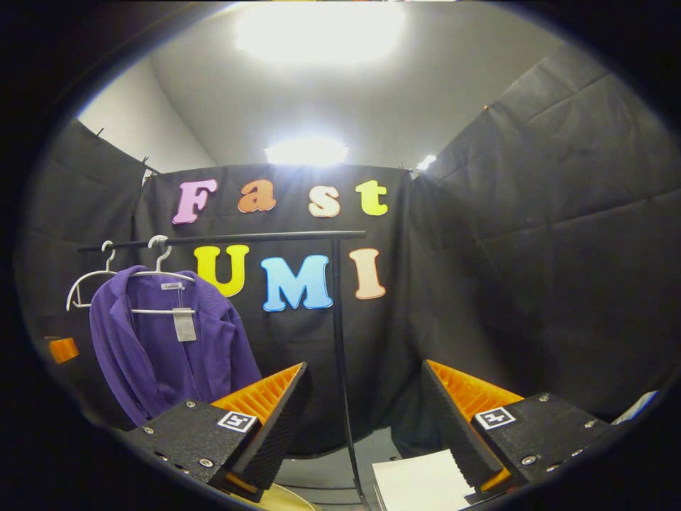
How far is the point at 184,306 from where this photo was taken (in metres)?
0.437

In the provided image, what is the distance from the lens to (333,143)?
10.133 feet

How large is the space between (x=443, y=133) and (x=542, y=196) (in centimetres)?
304.5

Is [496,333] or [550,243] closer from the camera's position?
[550,243]

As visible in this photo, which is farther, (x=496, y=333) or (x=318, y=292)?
(x=318, y=292)

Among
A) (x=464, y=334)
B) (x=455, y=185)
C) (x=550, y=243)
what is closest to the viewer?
(x=550, y=243)

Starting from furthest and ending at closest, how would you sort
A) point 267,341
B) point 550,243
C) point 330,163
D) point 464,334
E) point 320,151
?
point 320,151 → point 330,163 → point 267,341 → point 464,334 → point 550,243

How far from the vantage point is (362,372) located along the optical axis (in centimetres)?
107.5

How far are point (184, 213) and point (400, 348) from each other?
1577 mm

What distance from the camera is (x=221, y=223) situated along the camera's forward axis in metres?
1.224

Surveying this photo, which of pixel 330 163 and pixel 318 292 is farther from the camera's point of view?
pixel 330 163

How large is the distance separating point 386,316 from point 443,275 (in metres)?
0.405

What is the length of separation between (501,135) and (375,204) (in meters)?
0.900

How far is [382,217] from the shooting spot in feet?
4.399

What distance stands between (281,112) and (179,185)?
188.6 cm

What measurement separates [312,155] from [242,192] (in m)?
2.361

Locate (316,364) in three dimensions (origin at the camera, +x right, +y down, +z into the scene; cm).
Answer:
(-13.6, 61.7, 102.2)

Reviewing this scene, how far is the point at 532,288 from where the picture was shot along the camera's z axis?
0.453 m

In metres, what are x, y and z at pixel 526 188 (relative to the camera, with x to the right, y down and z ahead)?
(0.531, -0.231, 0.471)

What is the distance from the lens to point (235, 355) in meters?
0.479

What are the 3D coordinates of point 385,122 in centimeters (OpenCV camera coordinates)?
(54.6, -203.7, 253.6)

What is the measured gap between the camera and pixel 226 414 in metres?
0.066

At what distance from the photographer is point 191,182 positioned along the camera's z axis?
1.252 m
